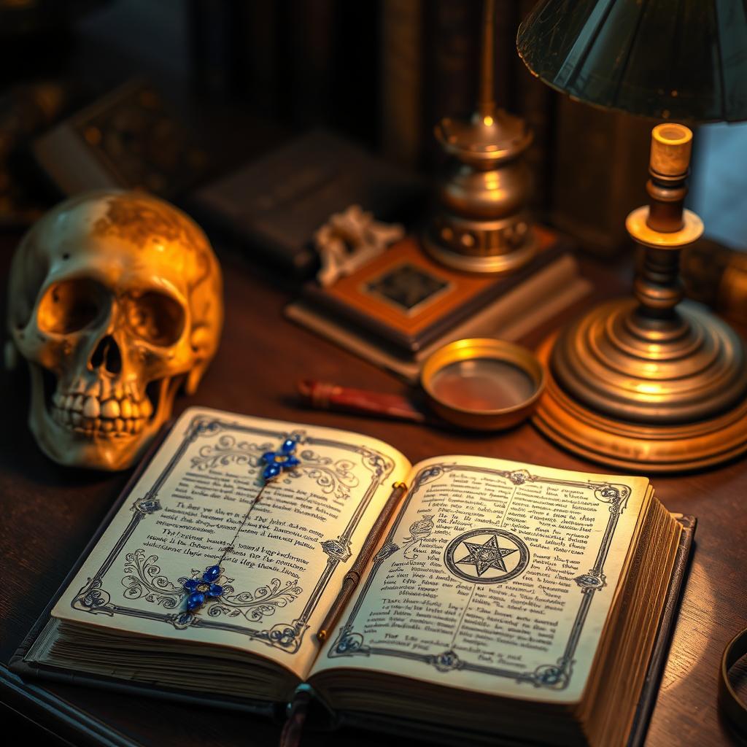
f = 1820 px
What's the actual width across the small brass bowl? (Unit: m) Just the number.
0.09
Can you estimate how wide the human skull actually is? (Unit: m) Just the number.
0.15
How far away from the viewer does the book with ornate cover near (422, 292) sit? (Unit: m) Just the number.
1.39
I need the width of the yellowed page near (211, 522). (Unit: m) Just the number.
0.19
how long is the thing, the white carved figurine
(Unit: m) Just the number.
0.07
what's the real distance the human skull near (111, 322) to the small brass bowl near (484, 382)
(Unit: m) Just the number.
0.27
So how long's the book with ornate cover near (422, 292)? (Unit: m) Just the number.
0.20
